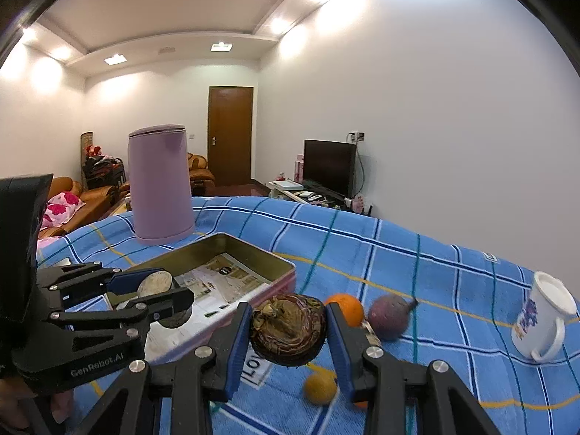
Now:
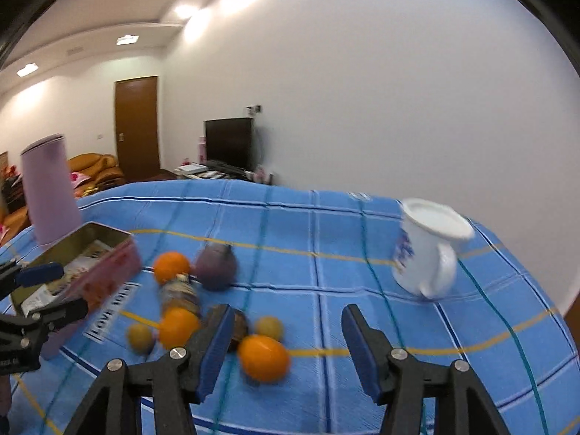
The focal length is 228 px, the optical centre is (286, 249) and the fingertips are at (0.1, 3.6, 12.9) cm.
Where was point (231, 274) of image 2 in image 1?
[405, 328]
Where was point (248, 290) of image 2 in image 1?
[414, 342]
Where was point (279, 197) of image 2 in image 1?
[428, 248]
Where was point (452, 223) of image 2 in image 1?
[564, 298]
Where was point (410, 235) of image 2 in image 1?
[536, 306]
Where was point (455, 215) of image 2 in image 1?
[565, 290]
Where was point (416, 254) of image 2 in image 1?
[537, 324]
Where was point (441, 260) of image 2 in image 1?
[557, 332]
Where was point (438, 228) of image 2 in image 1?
[558, 303]
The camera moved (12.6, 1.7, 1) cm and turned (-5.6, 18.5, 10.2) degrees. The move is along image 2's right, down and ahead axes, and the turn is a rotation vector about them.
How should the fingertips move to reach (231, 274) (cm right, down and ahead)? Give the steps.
Match in image 1: (405, 328)
Lens distortion: too large to triangulate
Estimated depth ≈ 23.9 cm
Right of the camera ≈ -5.9 cm
Down from the camera ≈ 2.7 cm
Offset = (right, down, depth) - fingertips = (-5.9, 2.7, 23.9) - (0.1, 3.6, 12.9) = (-6.0, -0.9, 11.0) cm
Between the fingers? no
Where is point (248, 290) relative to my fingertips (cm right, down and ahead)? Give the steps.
Match in image 1: (414, 342)
Lens distortion: too large to triangulate
Estimated depth ≈ 24.7 cm
Right of the camera = (x - centre x) × depth / focal length = (248 - 286) × 24.7 / 228 = -4.1 cm
Down from the camera = (y - centre y) × depth / focal length = (290 - 249) × 24.7 / 228 = 4.4 cm
Offset = (right, down, depth) - fingertips = (-4.1, 4.4, 24.7) - (0.1, 3.6, 12.9) = (-4.2, 0.8, 11.8) cm
Between the fingers? no
